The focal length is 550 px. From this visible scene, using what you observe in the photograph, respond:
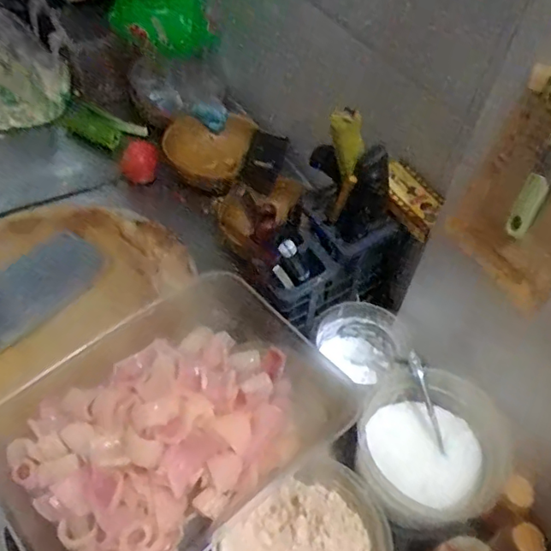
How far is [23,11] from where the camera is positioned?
1076 millimetres

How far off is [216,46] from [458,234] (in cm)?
63.8

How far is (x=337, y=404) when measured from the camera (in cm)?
66.0

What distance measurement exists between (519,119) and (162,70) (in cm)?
76.7

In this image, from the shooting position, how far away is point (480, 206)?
57.9 centimetres

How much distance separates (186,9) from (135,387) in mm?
733

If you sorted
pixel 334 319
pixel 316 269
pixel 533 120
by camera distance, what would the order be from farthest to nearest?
1. pixel 334 319
2. pixel 316 269
3. pixel 533 120

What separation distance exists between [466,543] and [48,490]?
0.44m

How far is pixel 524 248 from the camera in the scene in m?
0.55

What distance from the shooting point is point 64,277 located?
0.96 meters

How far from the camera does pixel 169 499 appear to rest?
1.782ft

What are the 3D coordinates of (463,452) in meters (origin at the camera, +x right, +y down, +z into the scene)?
(0.238, 0.224, 0.706)

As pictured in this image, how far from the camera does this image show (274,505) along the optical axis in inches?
24.51

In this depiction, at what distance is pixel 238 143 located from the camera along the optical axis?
1.12m

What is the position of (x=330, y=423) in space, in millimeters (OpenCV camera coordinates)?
(64, 171, 643)

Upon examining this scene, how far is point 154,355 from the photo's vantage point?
640 millimetres

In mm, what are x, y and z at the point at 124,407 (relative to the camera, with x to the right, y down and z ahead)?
(-165, 144, 600)

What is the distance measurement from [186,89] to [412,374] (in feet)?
2.29

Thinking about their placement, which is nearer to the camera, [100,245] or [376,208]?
[376,208]

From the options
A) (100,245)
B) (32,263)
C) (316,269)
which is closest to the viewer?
(316,269)

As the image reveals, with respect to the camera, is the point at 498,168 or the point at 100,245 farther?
the point at 100,245

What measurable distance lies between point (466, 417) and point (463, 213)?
27.5cm

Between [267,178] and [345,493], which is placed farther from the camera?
[267,178]
